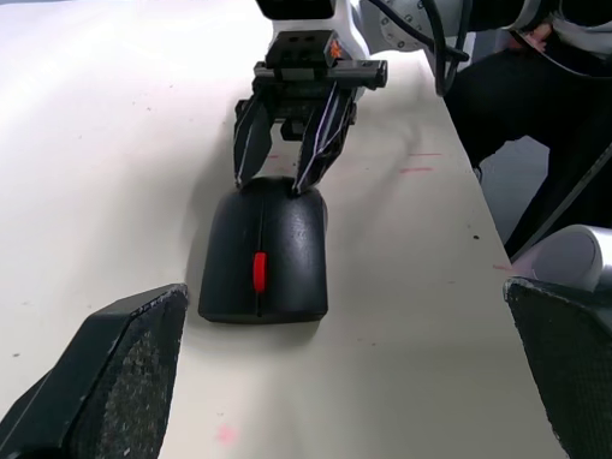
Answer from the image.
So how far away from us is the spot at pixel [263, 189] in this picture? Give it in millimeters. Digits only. 249
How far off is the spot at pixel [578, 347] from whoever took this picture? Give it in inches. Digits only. 3.0
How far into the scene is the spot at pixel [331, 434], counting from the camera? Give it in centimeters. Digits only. 16.9
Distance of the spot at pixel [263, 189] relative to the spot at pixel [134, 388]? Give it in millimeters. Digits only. 183
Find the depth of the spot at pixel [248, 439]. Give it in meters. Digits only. 0.170
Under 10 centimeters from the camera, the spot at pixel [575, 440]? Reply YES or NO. YES
